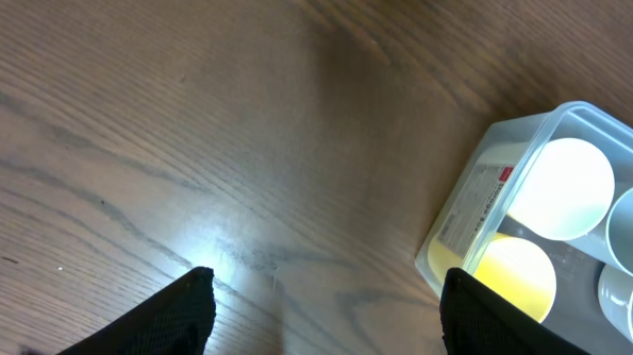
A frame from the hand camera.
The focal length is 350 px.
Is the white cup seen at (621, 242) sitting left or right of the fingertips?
Horizontally, the white cup seen at (621, 242) is offset from the gripper to the right.

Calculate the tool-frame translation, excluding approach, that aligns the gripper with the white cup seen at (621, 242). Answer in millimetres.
Aligning the claw with the white cup seen at (621, 242) in the gripper's frame takes 234 millimeters right and 101 millimeters down.

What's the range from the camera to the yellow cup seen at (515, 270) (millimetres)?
Looking through the camera, the yellow cup seen at (515, 270) is about 255 millimeters away.

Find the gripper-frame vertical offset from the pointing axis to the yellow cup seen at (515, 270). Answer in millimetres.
The up/down move of the end effector in its own frame that lines it up with the yellow cup seen at (515, 270) is 111 millimeters down.

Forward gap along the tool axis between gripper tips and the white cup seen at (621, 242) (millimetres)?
The white cup seen at (621, 242) lies ahead of the gripper tips, along the gripper axis, by 143 millimeters.

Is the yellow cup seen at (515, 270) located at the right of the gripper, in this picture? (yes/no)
Yes.

